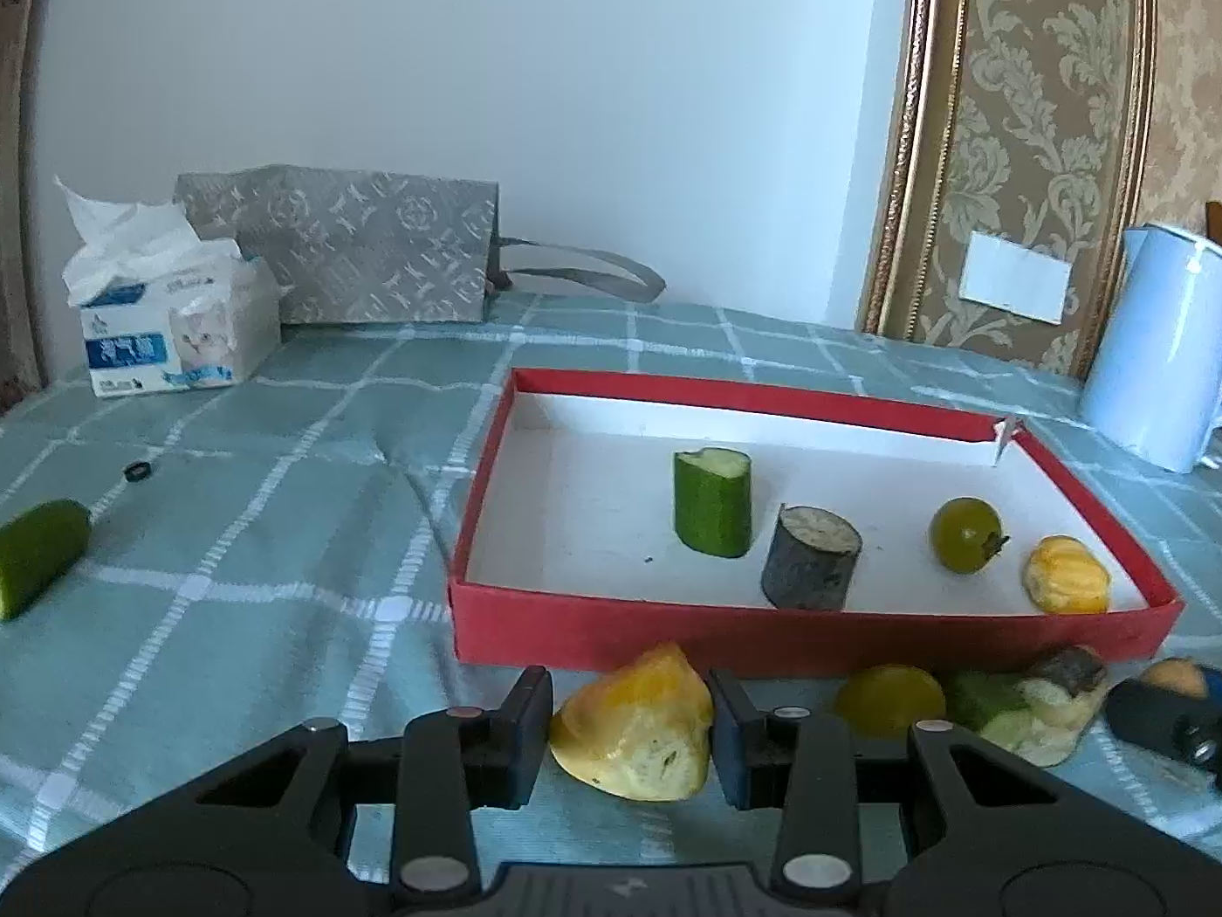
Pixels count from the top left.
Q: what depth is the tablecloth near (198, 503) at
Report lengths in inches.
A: 10.3 in
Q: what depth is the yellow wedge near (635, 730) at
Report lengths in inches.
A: 5.0 in
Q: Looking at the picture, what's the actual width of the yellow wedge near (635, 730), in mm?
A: 34 mm
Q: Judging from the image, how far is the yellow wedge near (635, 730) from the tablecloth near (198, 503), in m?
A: 0.250 m
